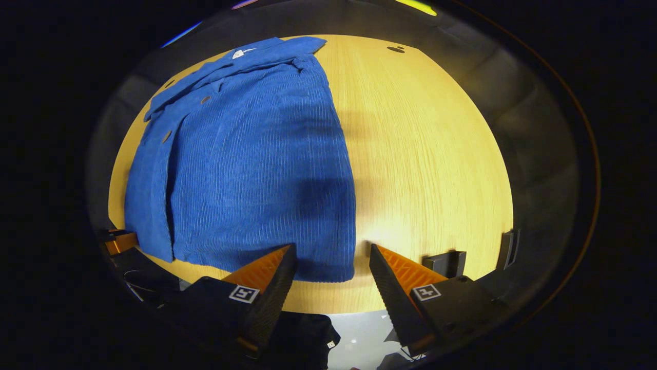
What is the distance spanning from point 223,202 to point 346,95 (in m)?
0.214

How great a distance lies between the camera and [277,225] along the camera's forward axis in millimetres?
136

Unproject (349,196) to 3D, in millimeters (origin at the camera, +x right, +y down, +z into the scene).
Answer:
(17, 8, 146)

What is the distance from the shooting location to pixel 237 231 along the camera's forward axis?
13.1 cm

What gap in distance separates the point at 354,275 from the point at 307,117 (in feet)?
0.631

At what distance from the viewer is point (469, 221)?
0.483ft

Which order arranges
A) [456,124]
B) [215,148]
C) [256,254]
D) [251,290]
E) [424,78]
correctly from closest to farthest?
[251,290] < [256,254] < [215,148] < [456,124] < [424,78]

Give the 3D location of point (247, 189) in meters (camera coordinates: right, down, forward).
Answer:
(-0.078, 0.000, 0.143)

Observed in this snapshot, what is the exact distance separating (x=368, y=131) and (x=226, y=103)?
204 millimetres

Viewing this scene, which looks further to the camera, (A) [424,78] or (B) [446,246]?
(A) [424,78]

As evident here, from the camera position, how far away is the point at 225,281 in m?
0.069

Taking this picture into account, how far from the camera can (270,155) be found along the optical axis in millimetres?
153

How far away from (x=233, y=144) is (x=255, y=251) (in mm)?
130

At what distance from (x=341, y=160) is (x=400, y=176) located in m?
0.065

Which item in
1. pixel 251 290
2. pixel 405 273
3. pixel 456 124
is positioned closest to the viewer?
pixel 251 290

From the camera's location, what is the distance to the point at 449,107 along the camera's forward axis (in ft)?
0.669

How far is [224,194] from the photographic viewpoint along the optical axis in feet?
0.464

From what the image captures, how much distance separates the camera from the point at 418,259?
5.38 inches

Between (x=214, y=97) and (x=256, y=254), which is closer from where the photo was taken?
(x=256, y=254)

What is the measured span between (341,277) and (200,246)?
148 mm

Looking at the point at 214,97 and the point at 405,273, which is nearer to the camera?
the point at 405,273

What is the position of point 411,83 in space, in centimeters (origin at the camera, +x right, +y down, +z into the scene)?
(15.1, -22.1, 21.6)

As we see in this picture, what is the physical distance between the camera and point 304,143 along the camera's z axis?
0.158 metres
